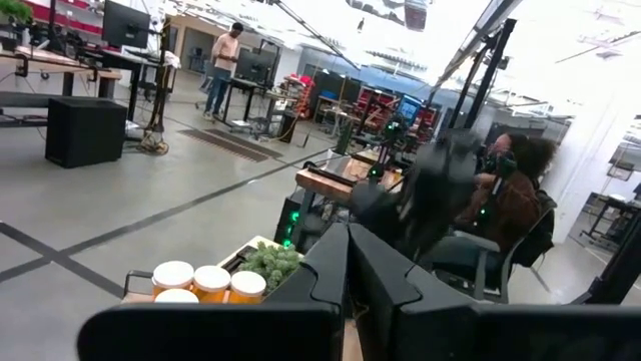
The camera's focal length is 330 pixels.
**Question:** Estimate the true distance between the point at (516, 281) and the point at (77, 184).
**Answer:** 4.24 m

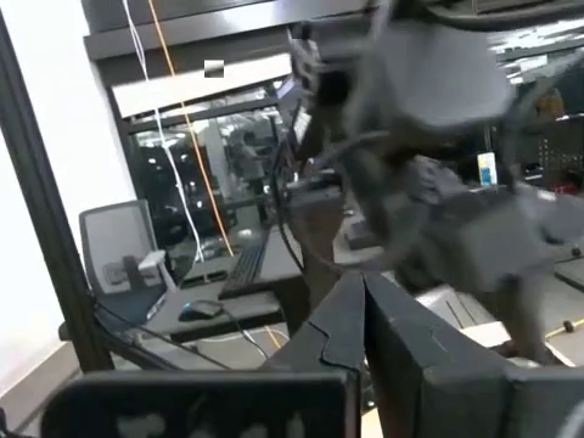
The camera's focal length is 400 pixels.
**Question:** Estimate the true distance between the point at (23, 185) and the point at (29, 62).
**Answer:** 2.89 m

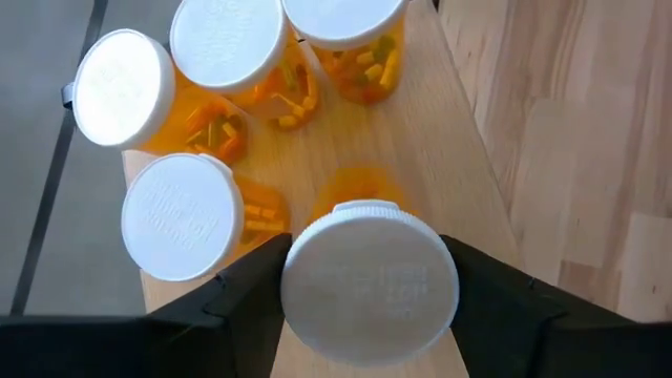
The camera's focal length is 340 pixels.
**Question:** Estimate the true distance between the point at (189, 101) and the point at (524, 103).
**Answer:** 0.27 m

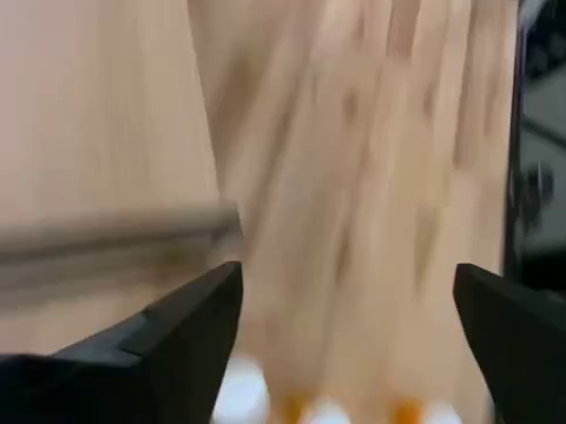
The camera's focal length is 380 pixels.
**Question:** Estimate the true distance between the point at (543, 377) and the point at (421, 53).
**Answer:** 0.56 m

